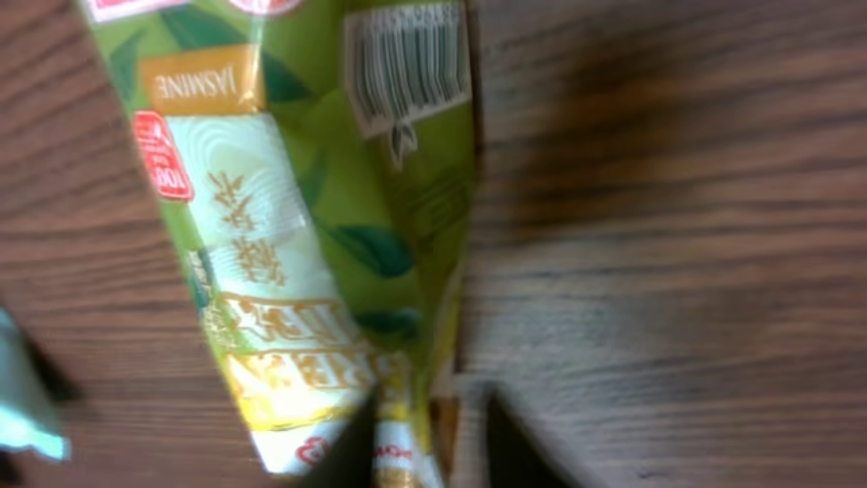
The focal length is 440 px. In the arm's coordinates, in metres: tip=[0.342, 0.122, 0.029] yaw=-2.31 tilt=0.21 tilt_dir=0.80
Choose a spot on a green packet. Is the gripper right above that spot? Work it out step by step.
Green packet: at (295, 96)
Where the gripper would land: (428, 403)
Gap right in the image ≈ -0.018 m
Gap up in the image ≈ 0.064 m
Image right, in the arm's axes = (cos(yaw), sin(yaw)) = (cos(-2.31), sin(-2.31)) = (-0.674, -0.739)
Image up, in the arm's axes = (-sin(yaw), cos(yaw)) = (0.739, -0.674)
Move = gap right × image right + gap up × image up = -0.018 × (-0.674, -0.739) + 0.064 × (0.739, -0.674) = (0.059, -0.030) m
Target = tip + move = (0.342, 0.122) + (0.059, -0.030) = (0.401, 0.092) m
Distance to move = √(0.059² + (-0.030)²) = 0.066 m
Lined up (within 0.02 m)? 0.066 ≥ 0.02, so no
